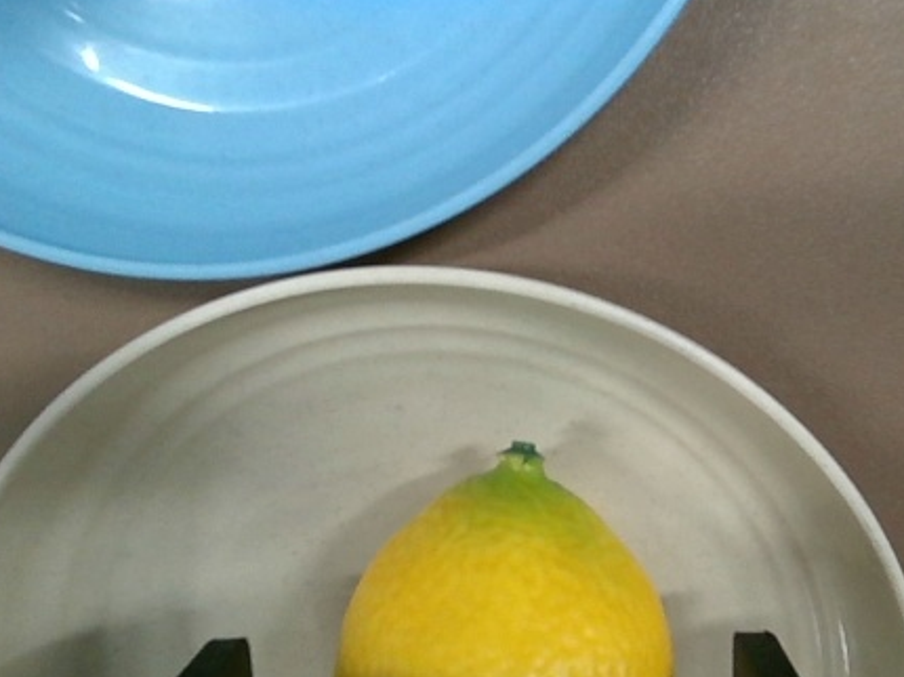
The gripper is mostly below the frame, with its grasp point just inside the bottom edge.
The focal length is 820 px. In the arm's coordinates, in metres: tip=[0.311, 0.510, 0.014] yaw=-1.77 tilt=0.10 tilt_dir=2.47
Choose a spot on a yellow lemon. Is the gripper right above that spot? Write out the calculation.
Yellow lemon: at (503, 673)
Where the gripper would land: (496, 646)
Error right in the picture ~ 0.006 m
Error up in the picture ~ 0.021 m (as if seen from straight overhead; perspective puts the point's pixel below the landing spot)
Picture right, in the arm's axes = (cos(yaw), sin(yaw)) = (cos(-1.77), sin(-1.77)) = (-0.198, -0.980)
Picture up, in the arm's axes = (-sin(yaw), cos(yaw)) = (0.980, -0.198)
Move = error right * picture right + error up * picture up = 0.006 * (-0.198, -0.980) + 0.021 * (0.980, -0.198) = (0.019, -0.010) m
Goal = tip + move = (0.311, 0.510) + (0.019, -0.010) = (0.330, 0.500) m
Length of the move = sqrt(0.019**2 + (-0.010)**2) = 0.021 m
Lined up (within 0.02 m)? 0.021 >= 0.02, so no
